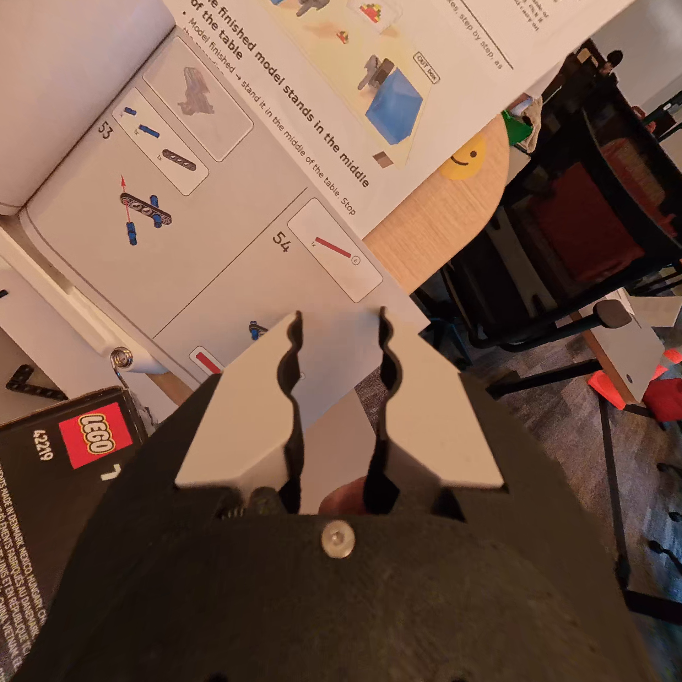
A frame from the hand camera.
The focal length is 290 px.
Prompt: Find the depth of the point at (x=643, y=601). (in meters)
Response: approximately 1.549 meters

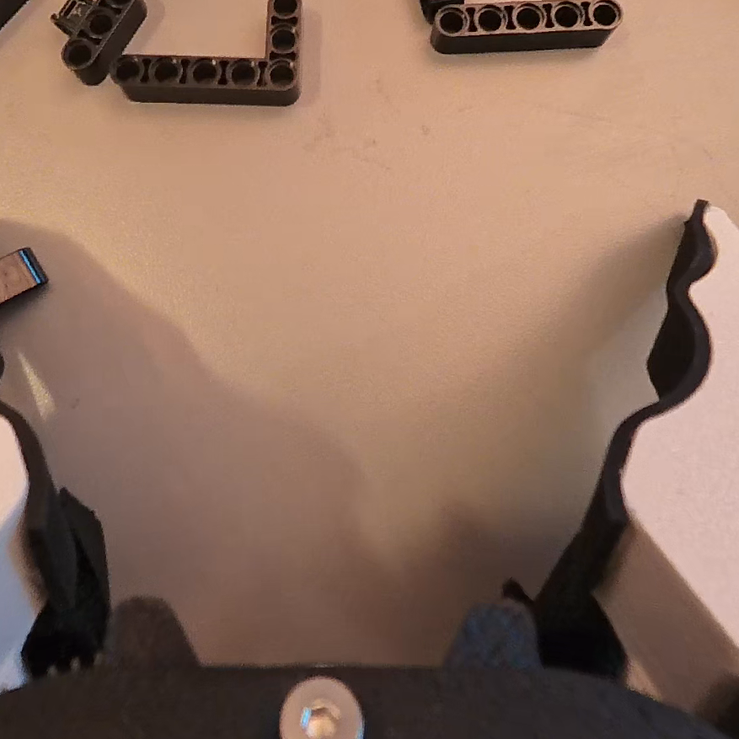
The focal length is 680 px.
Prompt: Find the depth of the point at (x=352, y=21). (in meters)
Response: approximately 0.139 meters

